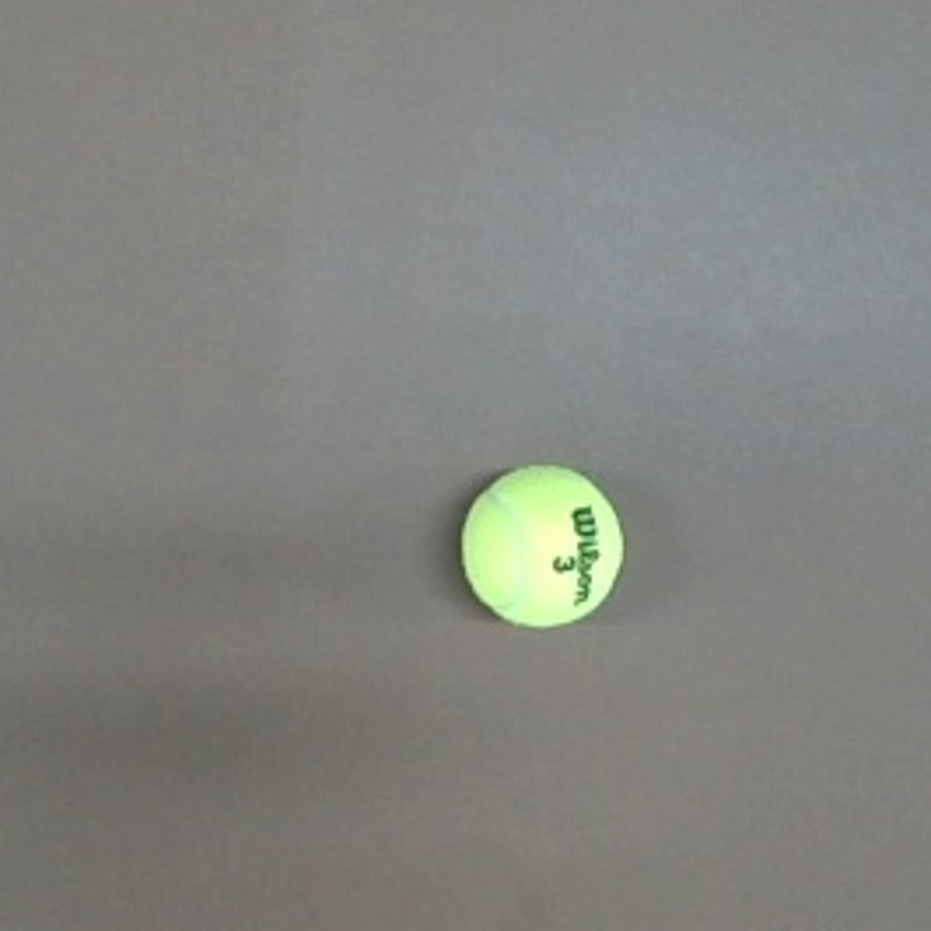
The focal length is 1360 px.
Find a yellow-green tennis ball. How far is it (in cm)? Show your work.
Location: (540, 544)
Endpoints: (463, 546), (621, 546)
Size in pixels = 621 − 463 = 158 px
Actual size ≈ 6.5 cm
Distance from the camera = focal length × actual size / size in pixels = 1360 × 6.5 / 158 = 55.9 cm
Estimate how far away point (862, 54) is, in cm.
59.2
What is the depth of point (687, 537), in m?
0.609
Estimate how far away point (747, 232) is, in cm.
59.8
